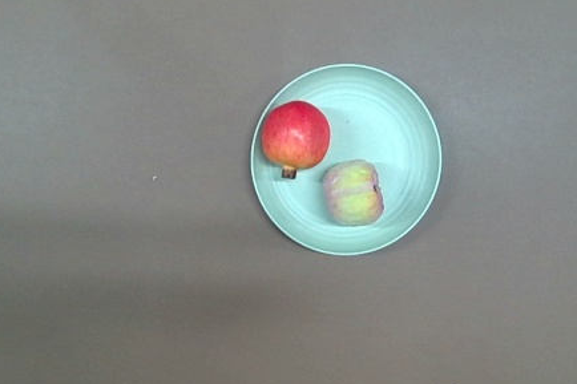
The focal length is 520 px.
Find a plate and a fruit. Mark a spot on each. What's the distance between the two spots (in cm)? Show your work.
Plate: at (382, 124), depth ≈ 62.0 cm
Fruit: at (295, 129), depth ≈ 56.5 cm
Offset across the image ≈ 10.3 cm
Depth offset = 62.0 - 56.5 = 5.5 cm
Total distance = √(offset across the image² + depth offset²) = √(10.3² + 5.5²) = 11.7 cm
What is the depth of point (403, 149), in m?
0.621
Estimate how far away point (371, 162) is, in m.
0.623
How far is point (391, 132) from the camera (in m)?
0.620
